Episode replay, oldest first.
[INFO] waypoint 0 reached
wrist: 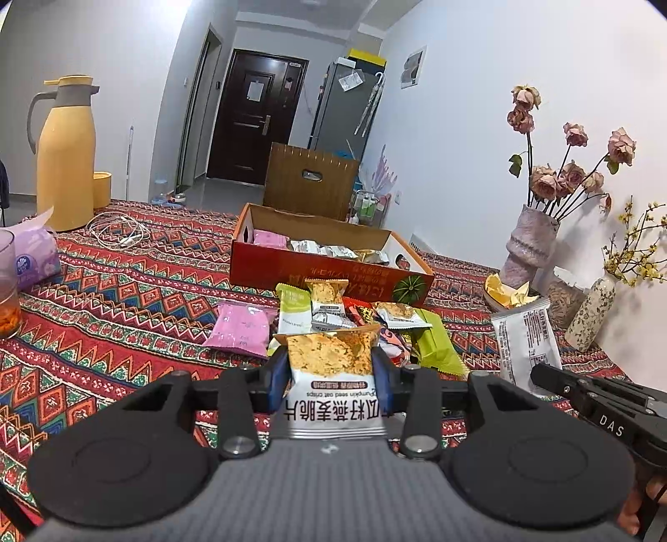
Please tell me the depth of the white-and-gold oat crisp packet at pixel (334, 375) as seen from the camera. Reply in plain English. It's 125 mm away.
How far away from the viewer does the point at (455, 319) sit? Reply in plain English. 534 mm or so.
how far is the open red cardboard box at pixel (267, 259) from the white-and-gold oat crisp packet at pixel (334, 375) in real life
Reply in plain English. ~335 mm
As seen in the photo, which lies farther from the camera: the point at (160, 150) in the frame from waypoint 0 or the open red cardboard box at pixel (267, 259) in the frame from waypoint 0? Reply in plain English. Probably the point at (160, 150) in the frame from waypoint 0.
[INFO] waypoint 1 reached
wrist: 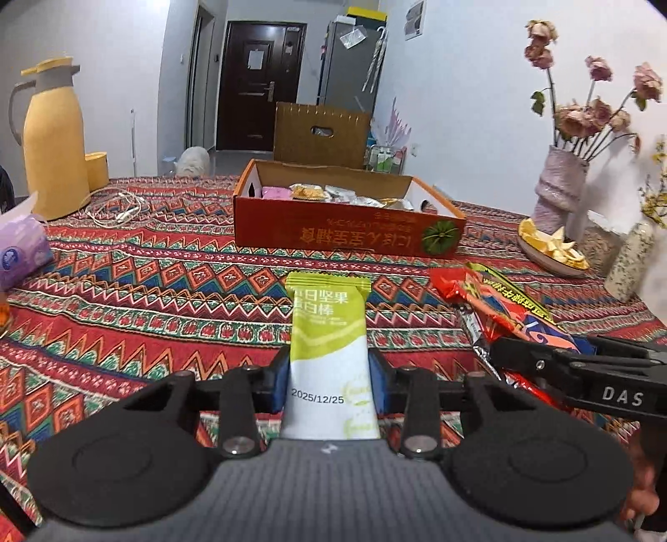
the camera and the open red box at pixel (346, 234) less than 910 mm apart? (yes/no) yes
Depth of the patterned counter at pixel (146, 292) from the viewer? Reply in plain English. It's 293 mm away.
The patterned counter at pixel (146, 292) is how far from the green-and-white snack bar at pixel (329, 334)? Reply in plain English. The distance is about 245 mm.
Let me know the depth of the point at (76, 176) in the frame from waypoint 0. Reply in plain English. The camera is 431 mm from the point at (76, 176) in the frame from waypoint 0.
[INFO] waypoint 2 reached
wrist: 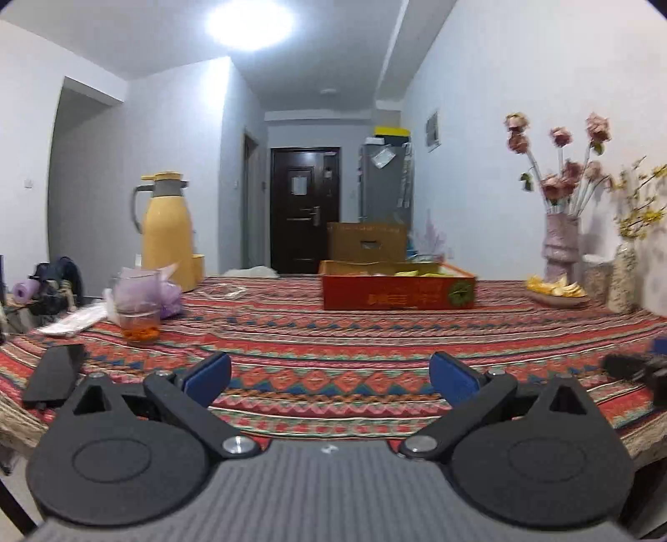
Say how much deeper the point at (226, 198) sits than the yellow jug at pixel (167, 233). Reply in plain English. The point at (226, 198) is 2416 mm farther back.
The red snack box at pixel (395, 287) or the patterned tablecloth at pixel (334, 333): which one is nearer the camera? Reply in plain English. That would be the patterned tablecloth.
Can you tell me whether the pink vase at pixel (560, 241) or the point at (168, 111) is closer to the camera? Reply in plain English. The pink vase at pixel (560, 241) is closest.
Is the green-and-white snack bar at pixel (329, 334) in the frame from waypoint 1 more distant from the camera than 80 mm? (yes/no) yes
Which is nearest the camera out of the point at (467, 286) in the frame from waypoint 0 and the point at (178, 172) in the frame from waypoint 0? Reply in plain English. It looks like the point at (467, 286) in the frame from waypoint 0 is nearer.
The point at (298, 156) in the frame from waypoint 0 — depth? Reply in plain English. The point at (298, 156) in the frame from waypoint 0 sits about 1273 mm away.
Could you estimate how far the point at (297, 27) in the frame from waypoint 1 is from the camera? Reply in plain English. Roughly 3465 mm from the viewpoint.
